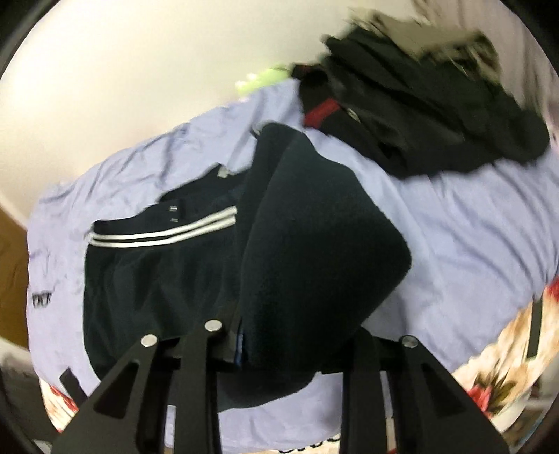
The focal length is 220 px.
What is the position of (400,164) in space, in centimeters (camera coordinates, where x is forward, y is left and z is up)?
(29.3, -18.8, 11.0)

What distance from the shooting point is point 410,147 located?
28.9cm

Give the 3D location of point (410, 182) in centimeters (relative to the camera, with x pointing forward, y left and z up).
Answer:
(30.4, -21.2, 8.4)

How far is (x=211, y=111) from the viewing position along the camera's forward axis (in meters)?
0.521

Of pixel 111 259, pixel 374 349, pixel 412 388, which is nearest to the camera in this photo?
pixel 412 388

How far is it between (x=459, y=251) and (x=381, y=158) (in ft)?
0.631

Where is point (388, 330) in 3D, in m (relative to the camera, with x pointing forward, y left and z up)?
(0.215, -0.126, -0.115)

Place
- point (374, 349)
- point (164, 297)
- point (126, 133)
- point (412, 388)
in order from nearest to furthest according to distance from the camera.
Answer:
point (412, 388)
point (374, 349)
point (164, 297)
point (126, 133)

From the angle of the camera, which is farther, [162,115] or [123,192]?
[162,115]

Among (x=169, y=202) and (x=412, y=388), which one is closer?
(x=412, y=388)

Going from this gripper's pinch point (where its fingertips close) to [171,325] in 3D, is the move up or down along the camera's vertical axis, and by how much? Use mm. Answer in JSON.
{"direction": "down", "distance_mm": 90}

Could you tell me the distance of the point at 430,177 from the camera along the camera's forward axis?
0.295m

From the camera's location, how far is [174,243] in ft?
1.049

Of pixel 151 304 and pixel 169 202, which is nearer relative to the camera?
pixel 151 304

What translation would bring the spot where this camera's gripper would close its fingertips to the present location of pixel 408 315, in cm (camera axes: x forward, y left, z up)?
(8.6, -15.2, -6.2)

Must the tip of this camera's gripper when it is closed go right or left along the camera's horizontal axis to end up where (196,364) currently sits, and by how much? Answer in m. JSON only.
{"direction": "left", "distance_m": 0.029}

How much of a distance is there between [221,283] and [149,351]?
0.698ft

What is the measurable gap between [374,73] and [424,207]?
0.365 meters

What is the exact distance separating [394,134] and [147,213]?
19.10 inches

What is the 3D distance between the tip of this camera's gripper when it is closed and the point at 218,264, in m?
0.176

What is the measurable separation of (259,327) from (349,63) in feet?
1.980

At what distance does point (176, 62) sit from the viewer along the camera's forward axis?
532mm

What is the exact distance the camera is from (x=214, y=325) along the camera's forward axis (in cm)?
7.8

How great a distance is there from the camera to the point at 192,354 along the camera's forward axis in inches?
2.38

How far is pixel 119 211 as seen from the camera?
0.406m

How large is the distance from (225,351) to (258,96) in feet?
1.974

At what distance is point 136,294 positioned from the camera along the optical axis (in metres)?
0.291
